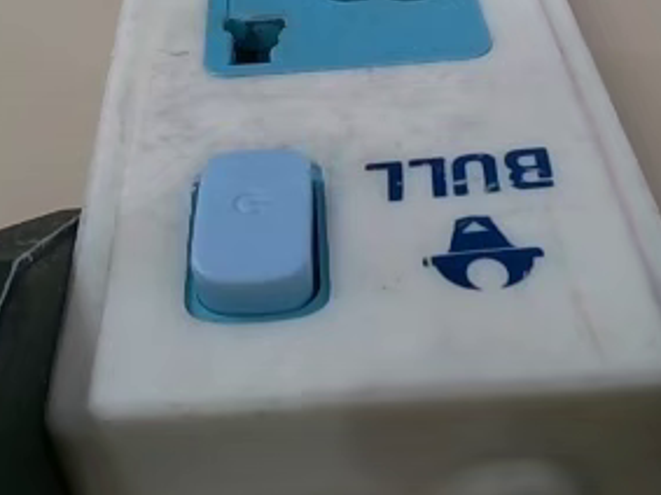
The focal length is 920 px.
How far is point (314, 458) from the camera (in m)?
0.073
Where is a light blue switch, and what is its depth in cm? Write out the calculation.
Pixel: (251, 258)
Edge pixels: (192, 233), (314, 233)
Span in the image = 314 - 192 = 122 px
Actual span: about 1.0 cm
Distance from the camera = focal length * actual span / span in the image = 920 * 1.0 / 122 = 7.5 cm
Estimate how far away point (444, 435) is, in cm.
7.2
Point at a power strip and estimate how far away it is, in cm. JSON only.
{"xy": [381, 304], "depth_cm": 7.5}
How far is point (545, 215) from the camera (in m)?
0.080
